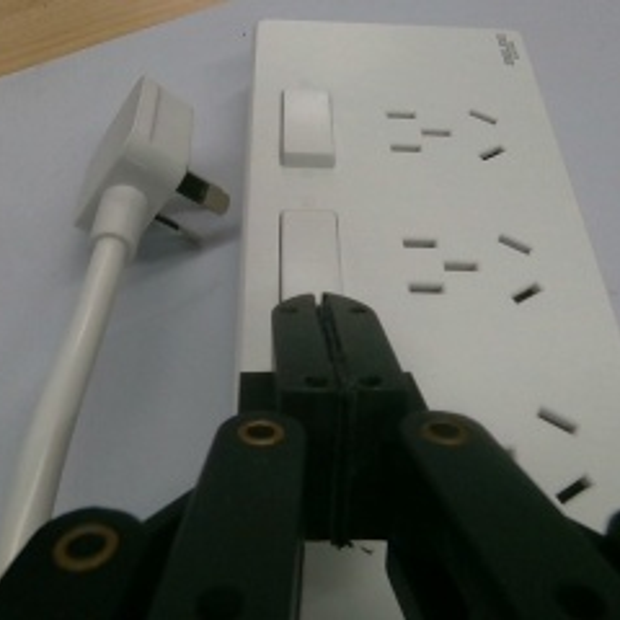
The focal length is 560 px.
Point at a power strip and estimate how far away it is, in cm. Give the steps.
Location: (414, 213)
Opposite edges: (245, 266), (601, 281)
Span in pixels = √((601 − 245)² + (281 − 266)²) = 356 px
True span ≈ 8.4 cm
Depth = focal length × true span / span in pixels = 560 × 8.4 / 356 = 13.2 cm
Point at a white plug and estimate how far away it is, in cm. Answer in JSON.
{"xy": [138, 174], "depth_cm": 13.3}
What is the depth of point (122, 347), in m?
0.147
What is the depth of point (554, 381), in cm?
11.8
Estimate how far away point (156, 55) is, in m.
0.206
